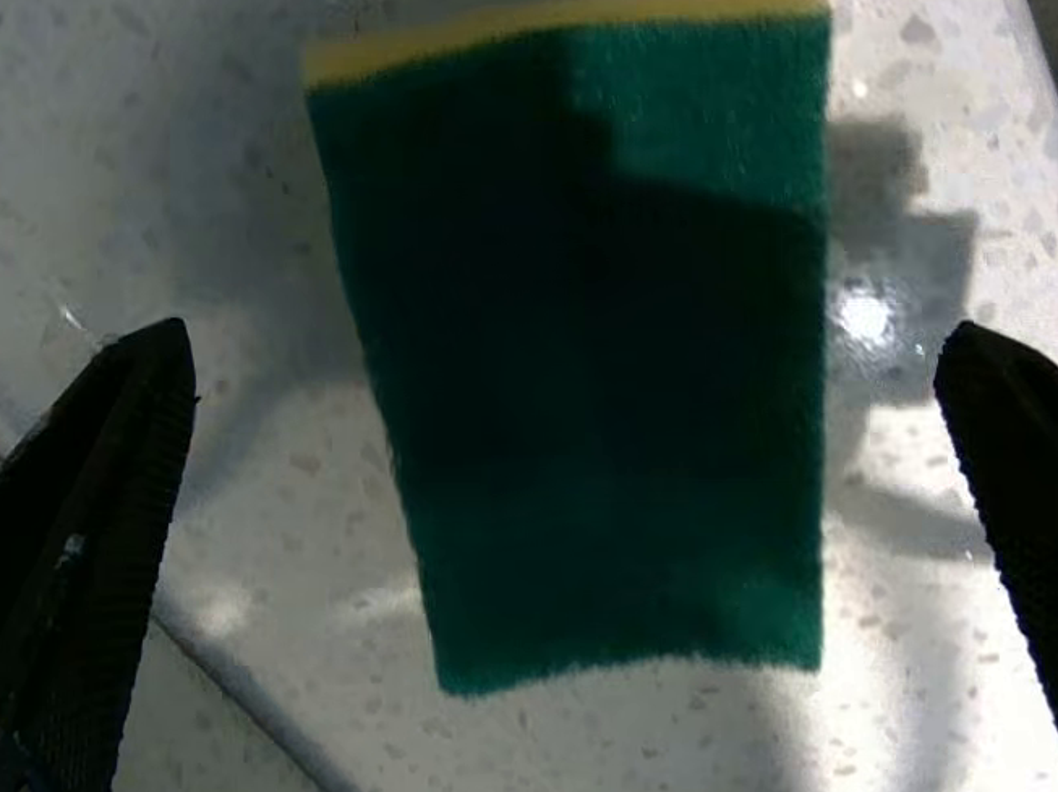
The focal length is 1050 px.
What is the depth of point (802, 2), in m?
0.123
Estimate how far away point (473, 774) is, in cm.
18.9
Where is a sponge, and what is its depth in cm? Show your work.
Pixel: (588, 344)
Edge pixels: (360, 343), (824, 307)
Apparent span = √((824 - 360)² + (343 - 307)²) = 465 px
True span ≈ 5.7 cm
Depth = focal length · true span / apparent span = 1050 · 5.7 / 465 = 12.9 cm
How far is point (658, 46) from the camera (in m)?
0.113
